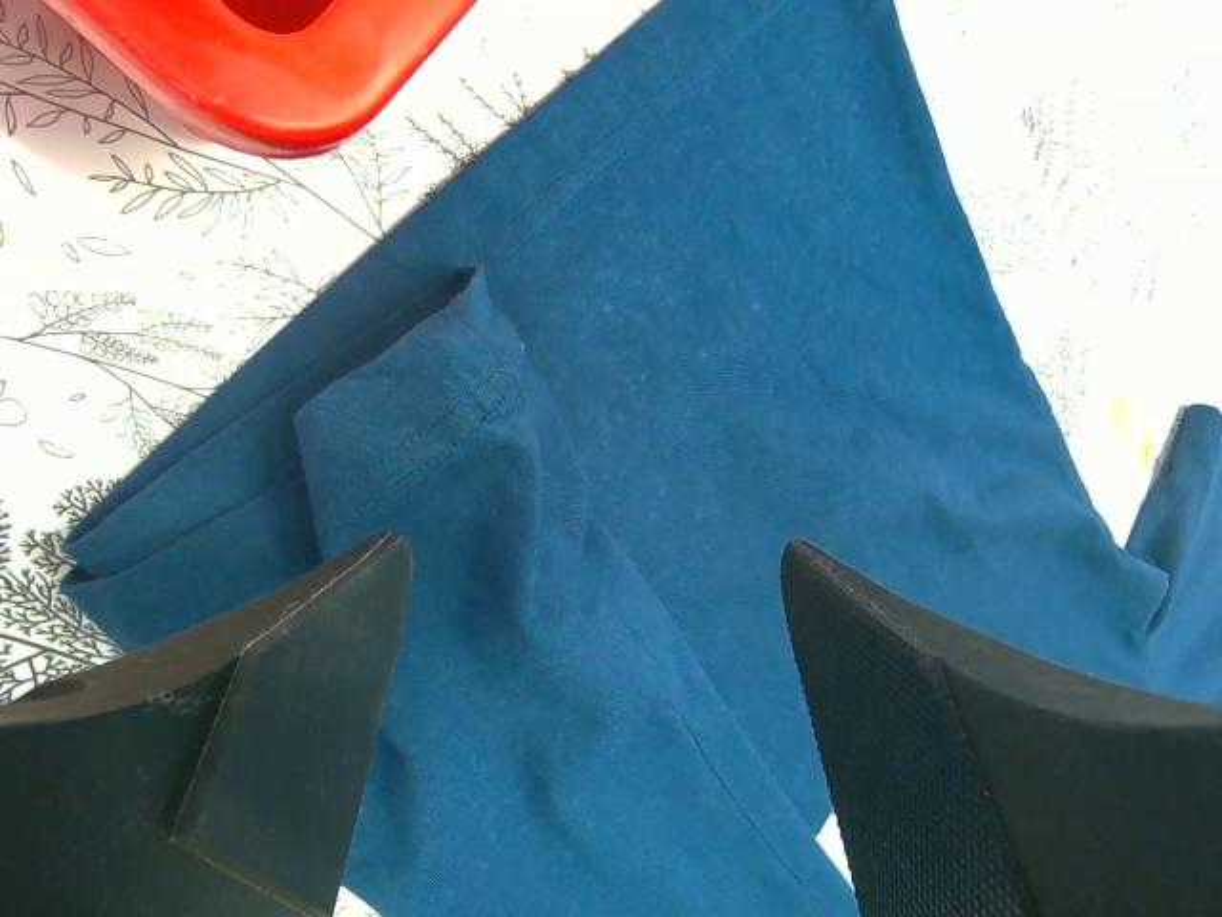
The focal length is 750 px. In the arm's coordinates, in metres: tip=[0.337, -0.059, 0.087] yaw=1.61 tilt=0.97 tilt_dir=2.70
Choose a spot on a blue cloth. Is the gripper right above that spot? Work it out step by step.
Blue cloth: pixel (728, 342)
Where the gripper would land: (503, 533)
Offset right in the image ≈ 0.093 m
Offset up in the image ≈ 0.053 m
Image right, in the arm's axes = (cos(yaw), sin(yaw)) = (cos(1.61), sin(1.61)) = (-0.039, 0.999)
Image up, in the arm's axes = (-sin(yaw), cos(yaw)) = (-0.999, -0.039)
Move = offset right * image right + offset up * image up = 0.093 * (-0.039, 0.999) + 0.053 * (-0.999, -0.039) = (-0.057, 0.091) m
New position = tip + move = (0.337, -0.059) + (-0.057, 0.091) = (0.280, 0.032) m
Distance to move = sqrt((-0.057)^2 + 0.091^2) = 0.107 m
Lined up (within 0.02 m)? 0.107 >= 0.02, so no
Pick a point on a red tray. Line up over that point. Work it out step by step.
Red tray: pixel (270, 77)
Where the gripper would land: (503, 533)
Offset right in the image ≈ -0.060 m
Offset up in the image ≈ 0.074 m
Image right, in the arm's axes = (cos(yaw), sin(yaw)) = (cos(1.61), sin(1.61)) = (-0.039, 0.999)
Image up, in the arm's axes = (-sin(yaw), cos(yaw)) = (-0.999, -0.039)
Move = offset right * image right + offset up * image up = -0.060 * (-0.039, 0.999) + 0.074 * (-0.999, -0.039) = (-0.072, -0.063) m
New position = tip + move = (0.337, -0.059) + (-0.072, -0.063) = (0.265, -0.122) m
Distance to move = sqrt((-0.072)^2 + (-0.063)^2) = 0.096 m
Lined up to begin with (within 0.02 m)? 0.096 >= 0.02, so no
